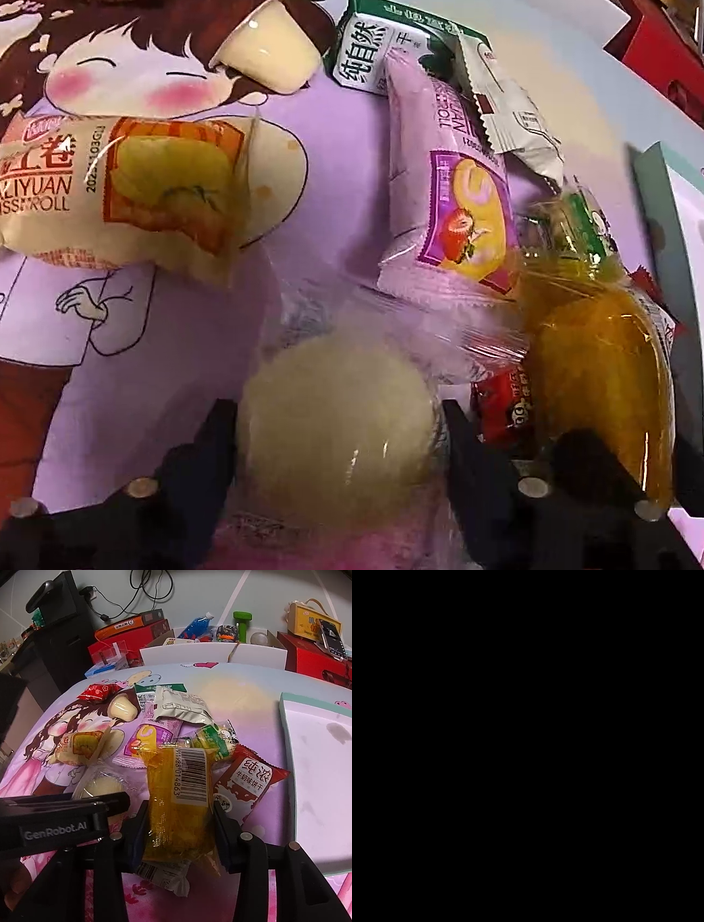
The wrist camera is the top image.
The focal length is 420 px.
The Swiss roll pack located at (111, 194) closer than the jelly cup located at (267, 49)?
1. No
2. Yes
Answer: 2.
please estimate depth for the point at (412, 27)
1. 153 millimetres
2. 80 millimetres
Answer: 1.
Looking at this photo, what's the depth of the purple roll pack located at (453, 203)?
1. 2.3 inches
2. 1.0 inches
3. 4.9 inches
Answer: 3.
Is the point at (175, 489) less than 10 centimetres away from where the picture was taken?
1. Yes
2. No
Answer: 1.
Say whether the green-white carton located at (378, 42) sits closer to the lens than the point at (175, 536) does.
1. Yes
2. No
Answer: 2.
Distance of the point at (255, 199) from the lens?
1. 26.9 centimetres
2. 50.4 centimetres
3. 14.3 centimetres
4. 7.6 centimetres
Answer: 3.
